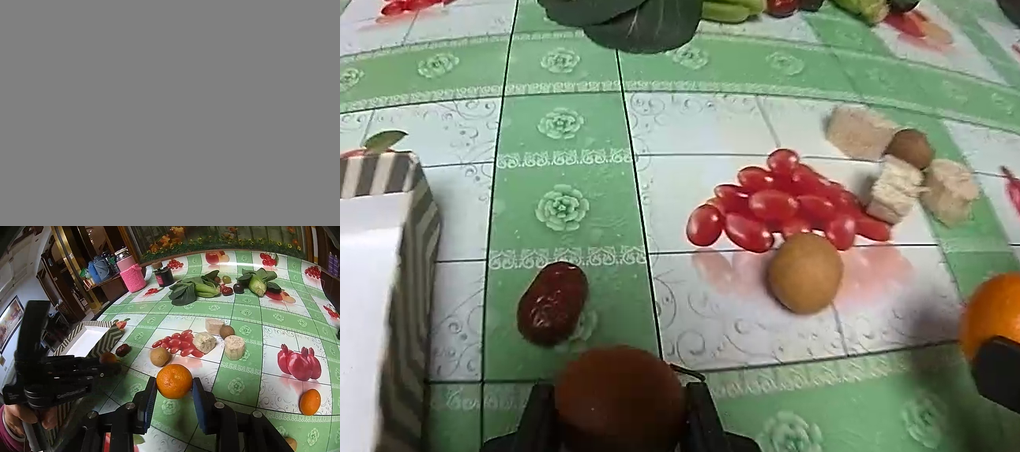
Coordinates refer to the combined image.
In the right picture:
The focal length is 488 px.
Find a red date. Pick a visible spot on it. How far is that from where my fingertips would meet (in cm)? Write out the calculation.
Where the fingertips would meet: pixel (617, 398), depth: about 13.1 cm
Red date: pixel (552, 304), depth: about 15.1 cm
Forward = object depth - fingertip depth = 15.1 - 13.1 = 2.0 cm
Right of the fingertips: about -2.1 cm
Down from the fingertips: about -2.5 cm
Total distance = sqrt(forward^2 + right^2 + down^2) = sqrt(2.0^2 + (-2.1)^2 + (-2.5)^2) = 3.8 cm
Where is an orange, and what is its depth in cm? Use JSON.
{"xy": [1006, 315], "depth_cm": 10.7}
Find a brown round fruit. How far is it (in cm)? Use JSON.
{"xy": [804, 272], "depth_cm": 15.2}
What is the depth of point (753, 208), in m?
0.19
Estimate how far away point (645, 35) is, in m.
0.25
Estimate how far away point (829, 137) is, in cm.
21.5
